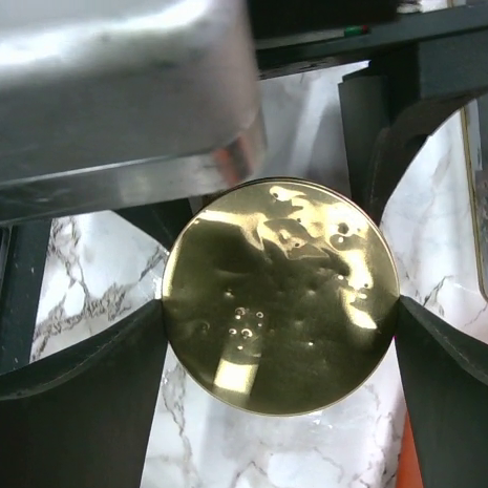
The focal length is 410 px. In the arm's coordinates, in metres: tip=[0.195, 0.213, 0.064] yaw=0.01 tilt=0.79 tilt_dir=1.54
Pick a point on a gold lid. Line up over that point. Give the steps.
Gold lid: pixel (280, 280)
Going straight down, the gripper lands at: (282, 308)
Offset right in the picture ≈ -0.001 m
Offset up in the picture ≈ 0.012 m
Picture right, in the arm's axes = (cos(yaw), sin(yaw)) = (cos(0.01), sin(0.01)) = (1.000, 0.010)
Picture up, in the arm's axes = (-sin(yaw), cos(yaw)) = (-0.010, 1.000)
Move = offset right · picture right + offset up · picture up = -0.001 · (1.000, 0.010) + 0.012 · (-0.010, 1.000) = (-0.001, 0.012) m
Target = tip + move = (0.195, 0.213) + (-0.001, 0.012) = (0.194, 0.225) m
Distance to move = √((-0.001)² + 0.012²) = 0.012 m
Lined up already (within 0.02 m)? 0.012 < 0.02, so yes
